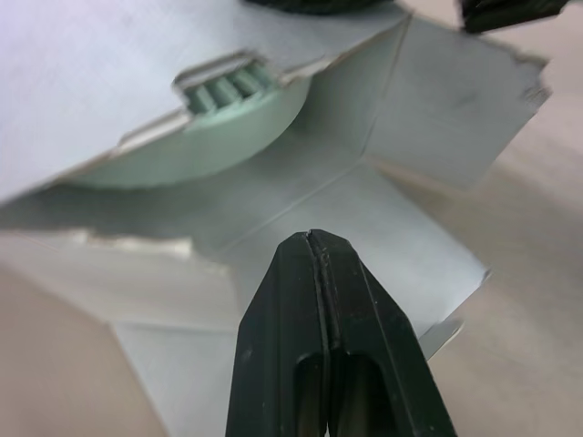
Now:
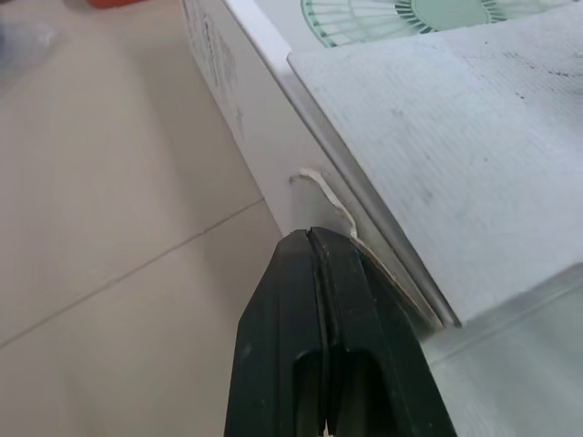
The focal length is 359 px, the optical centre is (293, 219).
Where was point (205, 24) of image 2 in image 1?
out of view
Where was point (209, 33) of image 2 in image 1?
out of view
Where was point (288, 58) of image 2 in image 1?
out of view
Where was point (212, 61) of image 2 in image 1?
out of view
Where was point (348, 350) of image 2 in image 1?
on the gripper
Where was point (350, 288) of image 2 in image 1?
on the gripper
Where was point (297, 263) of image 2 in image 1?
on the gripper
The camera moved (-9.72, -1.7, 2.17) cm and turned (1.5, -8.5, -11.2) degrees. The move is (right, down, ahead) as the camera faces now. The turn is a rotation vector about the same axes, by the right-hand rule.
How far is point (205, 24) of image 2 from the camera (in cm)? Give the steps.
Match in image 1: out of view, so can't triangulate
Depth ≈ 16.0 cm
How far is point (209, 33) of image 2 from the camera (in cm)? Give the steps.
Match in image 1: out of view, so can't triangulate
Depth ≈ 15.6 cm
